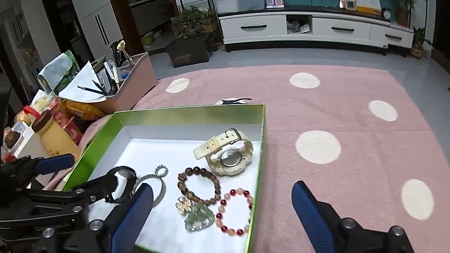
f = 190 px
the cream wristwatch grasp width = 2.5 in.
